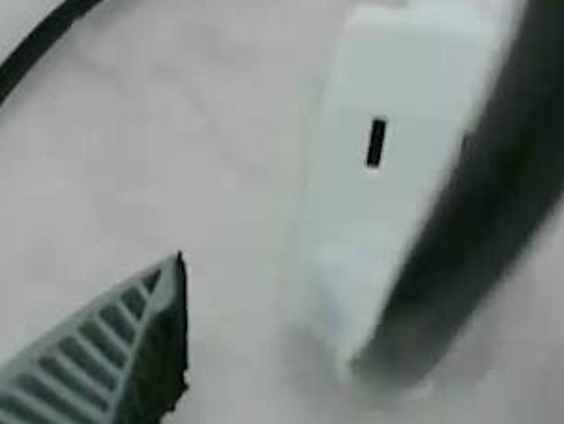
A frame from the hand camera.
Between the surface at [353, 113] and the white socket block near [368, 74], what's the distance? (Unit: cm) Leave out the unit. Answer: 0.6
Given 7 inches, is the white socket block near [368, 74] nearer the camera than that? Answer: Yes.
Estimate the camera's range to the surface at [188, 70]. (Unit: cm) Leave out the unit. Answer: 13.6
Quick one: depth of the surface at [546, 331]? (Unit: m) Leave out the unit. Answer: 0.141
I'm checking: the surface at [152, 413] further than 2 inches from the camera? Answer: Yes.
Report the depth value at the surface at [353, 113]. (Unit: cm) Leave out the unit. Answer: 11.6
